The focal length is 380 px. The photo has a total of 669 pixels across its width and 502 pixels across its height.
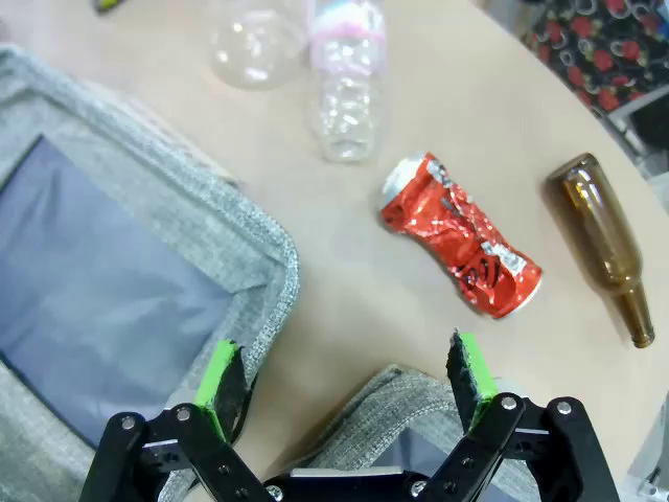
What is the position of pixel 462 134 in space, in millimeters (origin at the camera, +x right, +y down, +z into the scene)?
(104, -102, 290)

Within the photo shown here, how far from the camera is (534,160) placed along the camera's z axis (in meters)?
0.299

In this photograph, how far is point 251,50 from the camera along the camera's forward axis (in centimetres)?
27.1

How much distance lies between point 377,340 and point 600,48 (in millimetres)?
821

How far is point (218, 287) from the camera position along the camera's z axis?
0.806 feet

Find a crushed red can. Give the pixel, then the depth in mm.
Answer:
[460, 235], 244 mm

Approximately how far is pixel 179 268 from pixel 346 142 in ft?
0.493

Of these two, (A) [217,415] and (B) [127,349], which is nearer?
(A) [217,415]

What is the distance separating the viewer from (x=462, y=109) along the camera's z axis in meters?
0.293

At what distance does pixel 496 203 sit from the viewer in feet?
0.949

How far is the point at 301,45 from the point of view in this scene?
27.8 centimetres

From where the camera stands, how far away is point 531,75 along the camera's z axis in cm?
31.1

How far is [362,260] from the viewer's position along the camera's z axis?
26.9cm

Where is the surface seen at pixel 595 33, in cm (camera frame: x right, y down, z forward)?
(55.5, -47.8, 57.3)

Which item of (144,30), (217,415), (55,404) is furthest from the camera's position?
(144,30)

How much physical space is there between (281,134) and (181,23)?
144 millimetres

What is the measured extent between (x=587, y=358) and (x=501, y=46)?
0.310 metres

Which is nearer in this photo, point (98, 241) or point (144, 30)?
point (98, 241)
